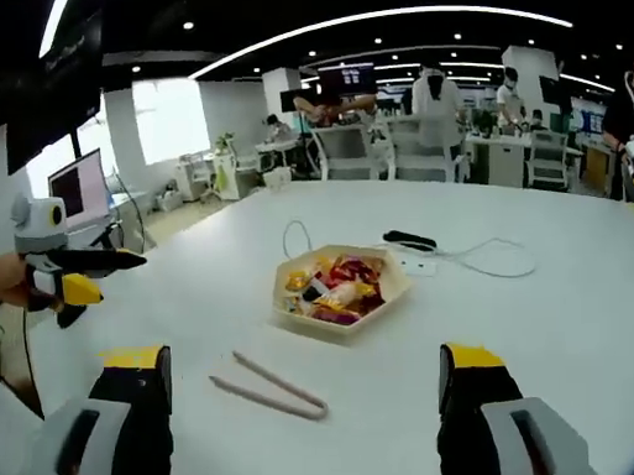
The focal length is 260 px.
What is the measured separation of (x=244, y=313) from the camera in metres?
0.390

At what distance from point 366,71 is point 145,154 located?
4.165 m

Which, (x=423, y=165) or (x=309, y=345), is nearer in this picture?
(x=309, y=345)

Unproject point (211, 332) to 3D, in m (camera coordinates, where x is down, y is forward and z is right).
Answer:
(0.144, 0.353, -0.156)

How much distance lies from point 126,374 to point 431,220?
25.47 inches

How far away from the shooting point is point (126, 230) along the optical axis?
6.441 ft

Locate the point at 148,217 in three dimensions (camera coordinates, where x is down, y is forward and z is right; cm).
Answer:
(-34.4, 402.1, -303.2)

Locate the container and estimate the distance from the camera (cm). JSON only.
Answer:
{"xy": [339, 290], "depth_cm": 35.1}

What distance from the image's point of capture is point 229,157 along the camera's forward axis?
3615 mm

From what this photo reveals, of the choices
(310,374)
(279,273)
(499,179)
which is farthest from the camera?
(499,179)

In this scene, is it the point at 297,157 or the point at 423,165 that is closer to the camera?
the point at 423,165

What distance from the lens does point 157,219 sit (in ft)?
12.511

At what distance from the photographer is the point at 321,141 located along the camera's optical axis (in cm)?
199.4

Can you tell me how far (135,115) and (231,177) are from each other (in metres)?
2.529

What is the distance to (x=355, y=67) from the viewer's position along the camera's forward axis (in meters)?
2.319

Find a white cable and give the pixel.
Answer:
[487, 256]

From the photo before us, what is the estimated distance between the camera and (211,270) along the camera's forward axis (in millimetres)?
528

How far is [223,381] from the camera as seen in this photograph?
0.265 meters

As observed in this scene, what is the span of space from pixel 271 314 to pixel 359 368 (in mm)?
164
